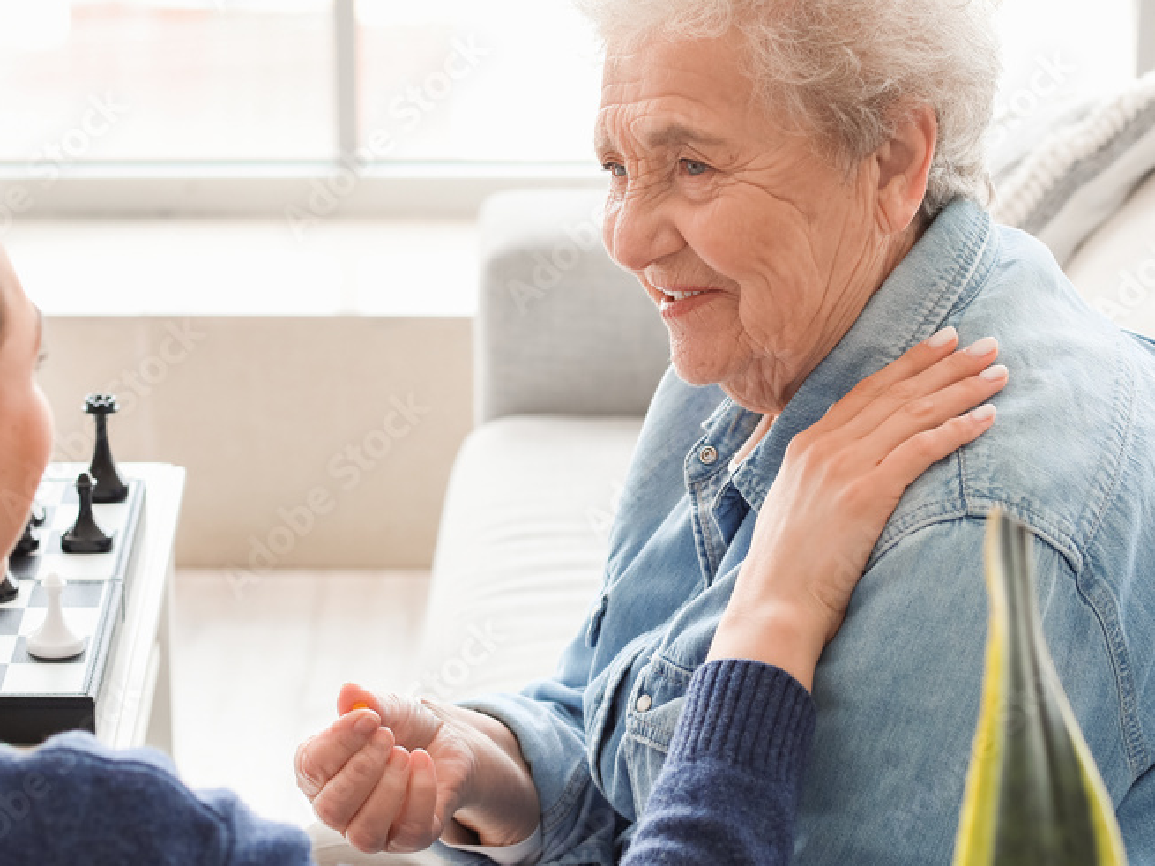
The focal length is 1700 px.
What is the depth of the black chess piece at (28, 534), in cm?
190.0
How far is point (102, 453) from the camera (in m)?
2.078
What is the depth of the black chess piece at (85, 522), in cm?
192.8
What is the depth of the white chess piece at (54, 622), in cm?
164.6
